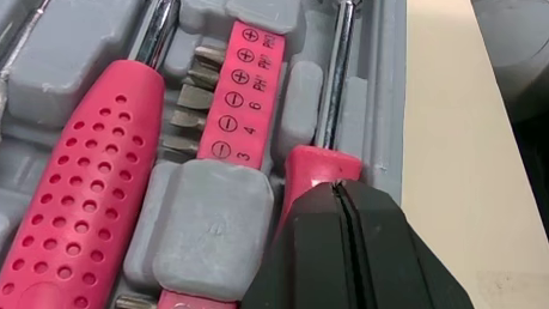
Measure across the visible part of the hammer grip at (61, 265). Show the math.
True span ≈ 2.1 cm
Opposite edges: (13, 244), (112, 288)
Span in pixels = √((112 − 13)² + (288 − 244)²) = 108 px
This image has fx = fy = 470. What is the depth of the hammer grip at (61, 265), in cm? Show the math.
Distance from the camera = focal length × true span ÷ span in pixels = 470 × 2.1 ÷ 108 = 9.1 cm
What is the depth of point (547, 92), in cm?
29.5
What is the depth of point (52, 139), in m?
0.112
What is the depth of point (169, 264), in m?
0.095
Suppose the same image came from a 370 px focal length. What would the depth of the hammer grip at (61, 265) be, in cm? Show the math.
Distance from the camera = focal length × true span ÷ span in pixels = 370 × 2.1 ÷ 108 = 7.2 cm
